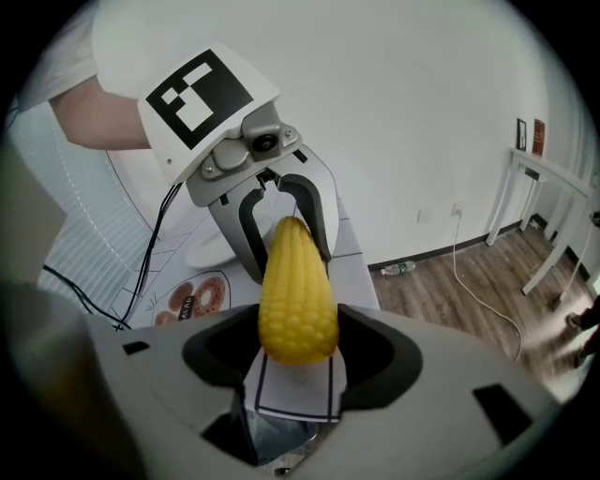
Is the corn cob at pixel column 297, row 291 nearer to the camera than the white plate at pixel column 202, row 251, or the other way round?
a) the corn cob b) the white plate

a)

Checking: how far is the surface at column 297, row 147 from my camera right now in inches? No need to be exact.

4 inches

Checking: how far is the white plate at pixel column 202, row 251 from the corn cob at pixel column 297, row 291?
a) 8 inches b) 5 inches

a)

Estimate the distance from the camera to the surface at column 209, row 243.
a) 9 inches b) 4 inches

a)

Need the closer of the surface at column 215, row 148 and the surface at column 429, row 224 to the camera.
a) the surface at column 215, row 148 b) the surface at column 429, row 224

a)

